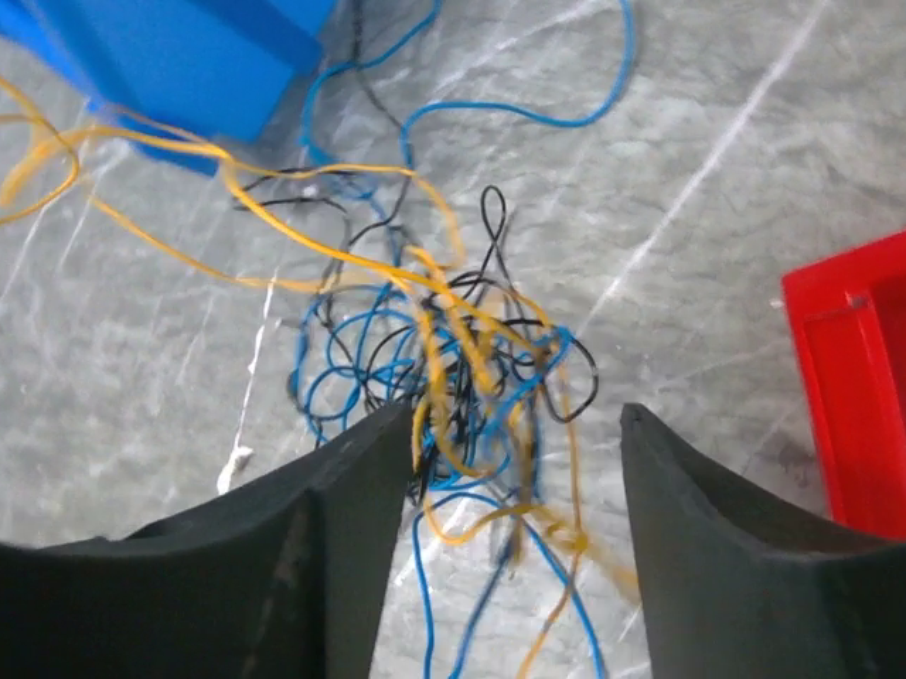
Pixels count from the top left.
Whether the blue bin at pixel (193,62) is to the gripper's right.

no

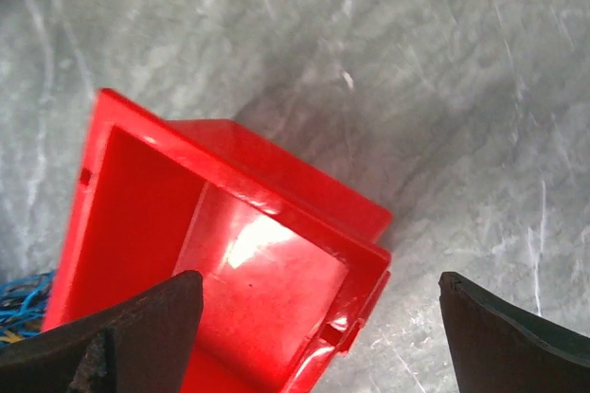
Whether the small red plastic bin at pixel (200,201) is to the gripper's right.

no

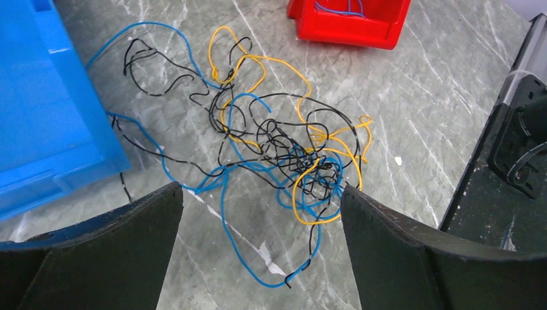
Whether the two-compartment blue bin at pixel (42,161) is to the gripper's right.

no

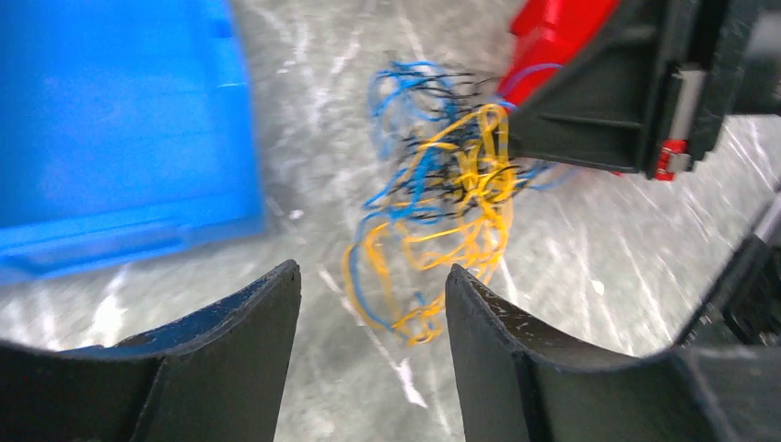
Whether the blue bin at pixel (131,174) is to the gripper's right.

no

